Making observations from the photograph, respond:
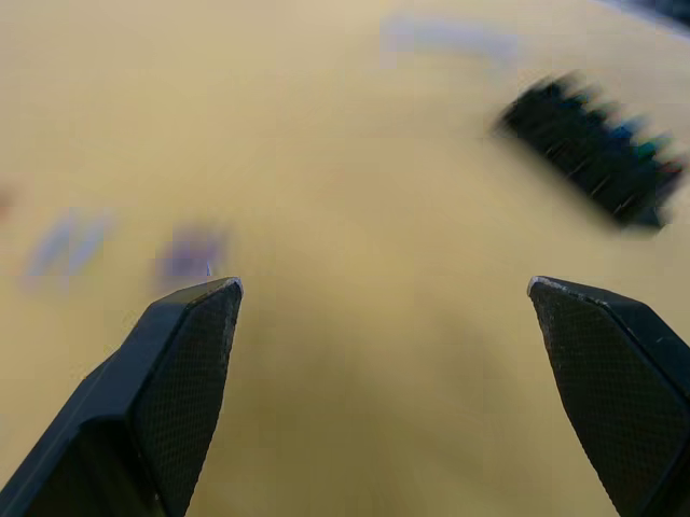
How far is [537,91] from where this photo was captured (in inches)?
9.40

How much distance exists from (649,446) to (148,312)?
0.266 ft

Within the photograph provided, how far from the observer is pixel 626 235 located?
20.8 cm

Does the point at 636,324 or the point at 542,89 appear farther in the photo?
the point at 542,89

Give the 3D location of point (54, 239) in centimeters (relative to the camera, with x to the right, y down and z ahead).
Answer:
(-10.2, -0.7, 14.8)

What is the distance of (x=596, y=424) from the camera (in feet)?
0.24

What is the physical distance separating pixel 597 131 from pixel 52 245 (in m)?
0.26

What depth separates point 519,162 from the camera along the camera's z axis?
0.23 metres

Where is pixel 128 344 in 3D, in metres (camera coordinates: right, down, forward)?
(-0.034, 0.013, 0.066)

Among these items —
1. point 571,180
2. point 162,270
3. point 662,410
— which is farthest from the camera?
point 571,180

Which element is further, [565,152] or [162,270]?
[565,152]

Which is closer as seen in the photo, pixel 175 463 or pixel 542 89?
pixel 175 463

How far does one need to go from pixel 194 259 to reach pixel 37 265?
1.98 inches

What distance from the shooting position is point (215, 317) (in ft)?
0.28

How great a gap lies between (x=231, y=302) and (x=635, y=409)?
3.04 inches

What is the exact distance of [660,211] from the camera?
0.22 m

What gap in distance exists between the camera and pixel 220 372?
87 millimetres

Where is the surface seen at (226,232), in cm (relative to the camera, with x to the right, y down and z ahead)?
(-4.5, -1.0, 16.0)

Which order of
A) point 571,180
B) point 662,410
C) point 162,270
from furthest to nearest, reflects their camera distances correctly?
point 571,180, point 162,270, point 662,410

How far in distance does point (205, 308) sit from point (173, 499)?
31 mm

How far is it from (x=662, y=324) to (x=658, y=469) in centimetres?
2.3

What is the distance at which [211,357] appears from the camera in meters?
0.08

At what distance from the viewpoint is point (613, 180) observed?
21.1 cm
